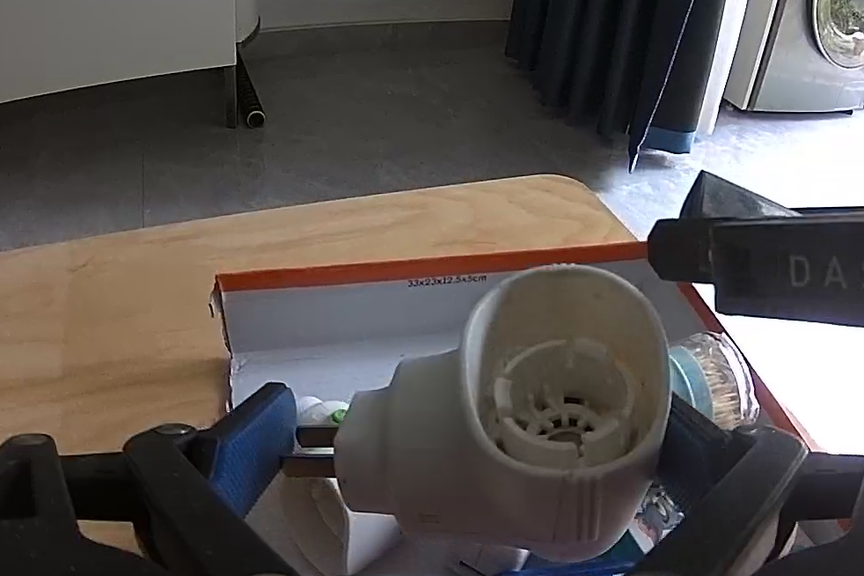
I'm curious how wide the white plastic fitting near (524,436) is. 50mm
